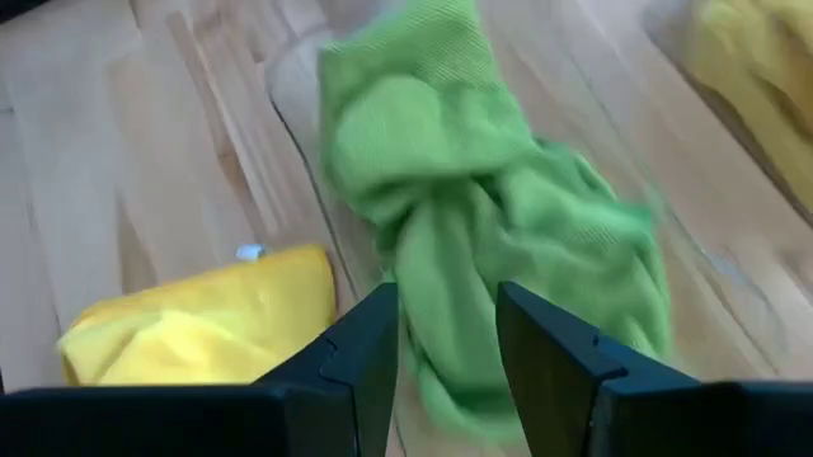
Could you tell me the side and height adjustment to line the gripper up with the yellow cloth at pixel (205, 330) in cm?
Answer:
14.7 to the left, then 10.0 down
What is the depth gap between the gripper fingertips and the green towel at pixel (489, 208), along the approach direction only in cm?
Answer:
12.1
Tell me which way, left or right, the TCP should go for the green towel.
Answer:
right
